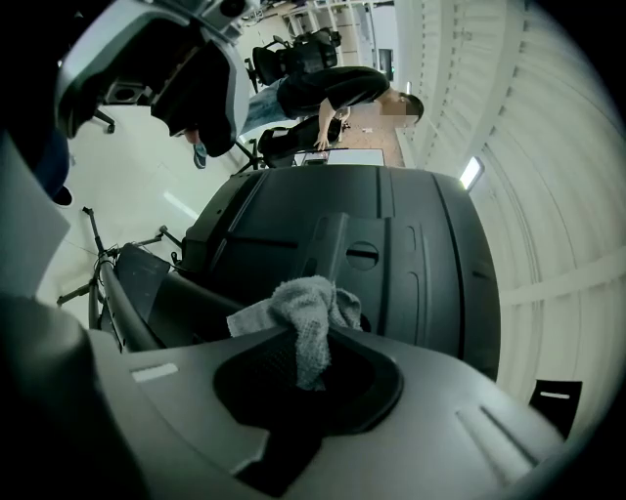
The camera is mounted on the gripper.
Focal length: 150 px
Distance between the point at <304, 318> and point <262, 343> please
[mm] Reply in plain English.
=> From the point at <304, 318> to point <262, 343> it is 34 mm.
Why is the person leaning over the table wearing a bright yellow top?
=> The person's top is actually black, not bright yellow.
Which is closer to where the photo was taken from, the point at <304, 318> or point <259, 268>? Reply in plain English.
=> Looking at the point at <304, 318> and point <259, 268>, what sits nearer the lens is the point at <304, 318>.
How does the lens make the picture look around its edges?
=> Curved, with dark corners
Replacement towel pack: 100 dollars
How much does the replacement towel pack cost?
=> The replacement towel pack costs 100 dollars.
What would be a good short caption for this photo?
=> Wrist camera view of a workshop
